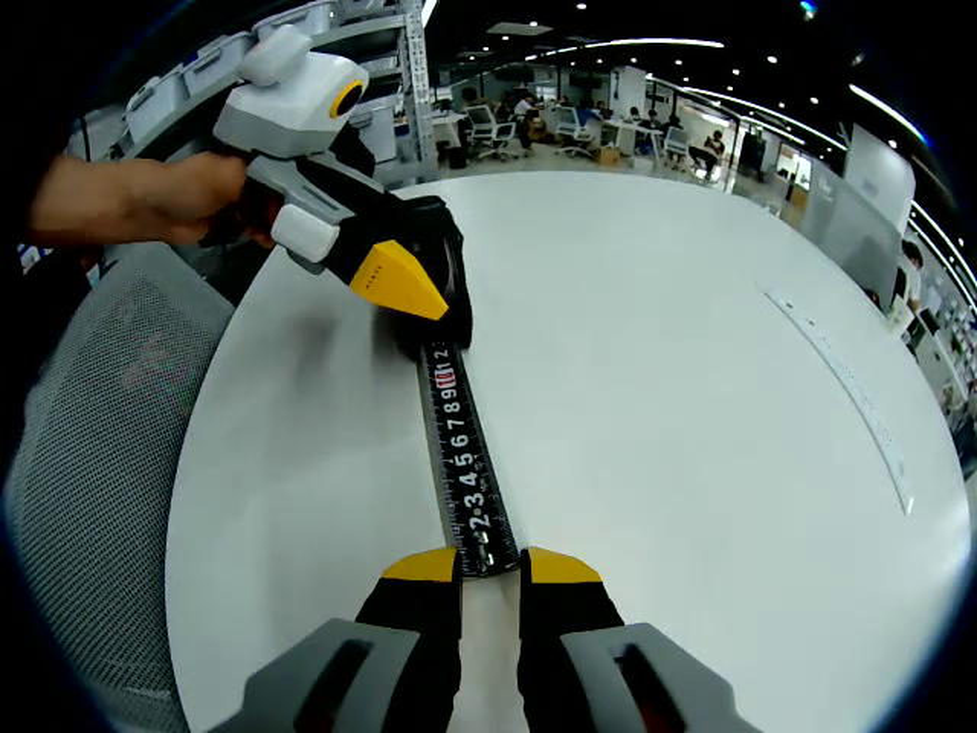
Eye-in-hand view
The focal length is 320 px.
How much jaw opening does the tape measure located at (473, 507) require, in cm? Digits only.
2.3
